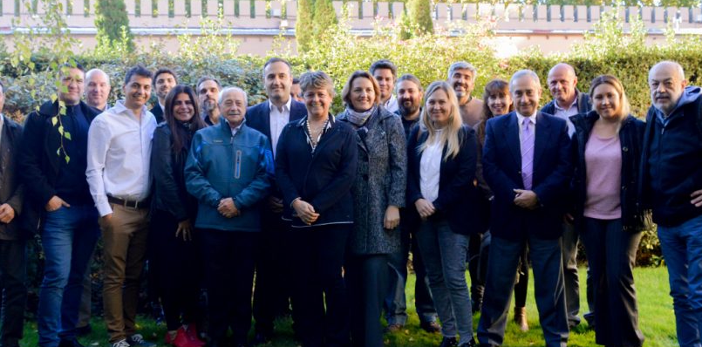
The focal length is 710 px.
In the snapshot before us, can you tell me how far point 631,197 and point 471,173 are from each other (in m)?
1.17

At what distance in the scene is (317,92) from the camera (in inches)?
220

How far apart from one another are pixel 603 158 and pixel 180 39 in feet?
38.7

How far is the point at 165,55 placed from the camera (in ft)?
31.8

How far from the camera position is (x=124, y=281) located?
590 centimetres

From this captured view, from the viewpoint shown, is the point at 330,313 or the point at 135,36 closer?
the point at 330,313

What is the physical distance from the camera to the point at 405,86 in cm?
632

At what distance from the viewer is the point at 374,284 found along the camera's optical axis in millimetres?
5699

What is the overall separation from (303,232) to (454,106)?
5.12ft

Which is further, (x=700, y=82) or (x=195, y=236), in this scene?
(x=700, y=82)

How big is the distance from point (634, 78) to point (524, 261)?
957 centimetres

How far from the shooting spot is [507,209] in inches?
221

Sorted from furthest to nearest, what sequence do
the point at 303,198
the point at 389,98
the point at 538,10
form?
the point at 538,10
the point at 389,98
the point at 303,198

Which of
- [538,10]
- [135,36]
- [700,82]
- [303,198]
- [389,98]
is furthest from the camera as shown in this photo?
[538,10]

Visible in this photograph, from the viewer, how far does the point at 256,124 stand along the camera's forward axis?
6.23 metres

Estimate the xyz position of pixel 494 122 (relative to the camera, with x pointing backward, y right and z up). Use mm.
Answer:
(-5792, 1143, 408)

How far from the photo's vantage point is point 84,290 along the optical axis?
631cm

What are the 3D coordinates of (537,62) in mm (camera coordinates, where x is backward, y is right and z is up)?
(-15167, 3889, 2321)

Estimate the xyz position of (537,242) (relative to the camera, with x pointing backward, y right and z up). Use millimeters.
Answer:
(-5600, 1441, -538)

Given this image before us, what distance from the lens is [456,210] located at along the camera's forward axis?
18.4 feet

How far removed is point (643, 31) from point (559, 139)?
18.7 metres

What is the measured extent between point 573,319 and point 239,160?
330 centimetres

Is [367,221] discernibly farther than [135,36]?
No
